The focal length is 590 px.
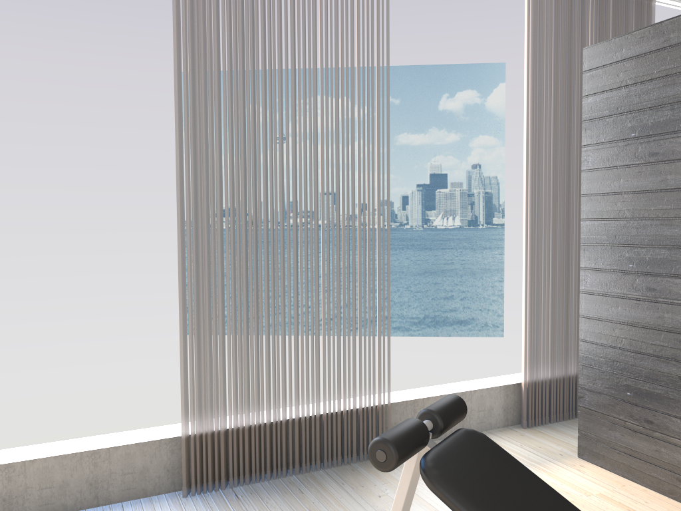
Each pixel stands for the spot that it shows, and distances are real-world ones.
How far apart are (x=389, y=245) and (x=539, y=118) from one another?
127 centimetres

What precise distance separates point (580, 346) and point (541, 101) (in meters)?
1.47

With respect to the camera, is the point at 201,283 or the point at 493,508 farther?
the point at 201,283

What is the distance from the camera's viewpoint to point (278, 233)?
32739 mm

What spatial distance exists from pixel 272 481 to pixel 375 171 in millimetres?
29874

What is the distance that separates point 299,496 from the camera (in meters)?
2.72

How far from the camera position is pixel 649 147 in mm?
2707

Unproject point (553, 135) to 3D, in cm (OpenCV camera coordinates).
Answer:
(130, -73, 359)

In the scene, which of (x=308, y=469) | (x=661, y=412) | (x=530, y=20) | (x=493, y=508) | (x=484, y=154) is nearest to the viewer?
(x=493, y=508)

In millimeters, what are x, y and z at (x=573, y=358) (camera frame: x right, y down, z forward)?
(1475, 650, 3733)

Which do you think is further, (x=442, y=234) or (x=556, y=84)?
(x=442, y=234)

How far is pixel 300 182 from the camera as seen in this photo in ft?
9.46

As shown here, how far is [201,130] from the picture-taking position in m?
2.71

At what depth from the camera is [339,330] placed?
3009mm

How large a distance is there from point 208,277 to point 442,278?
30.1 meters

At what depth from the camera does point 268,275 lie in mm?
2862

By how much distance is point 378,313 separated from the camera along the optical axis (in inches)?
123

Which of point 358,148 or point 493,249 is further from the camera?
point 493,249

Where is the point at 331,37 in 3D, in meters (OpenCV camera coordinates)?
(-0.04, -1.08, 2.92)

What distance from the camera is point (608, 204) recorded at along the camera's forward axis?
9.57 ft

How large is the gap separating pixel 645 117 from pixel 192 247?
85.2 inches

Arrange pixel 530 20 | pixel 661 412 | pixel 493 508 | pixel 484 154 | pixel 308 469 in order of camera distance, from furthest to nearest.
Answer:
pixel 484 154, pixel 530 20, pixel 308 469, pixel 661 412, pixel 493 508

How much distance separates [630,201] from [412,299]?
1171 inches
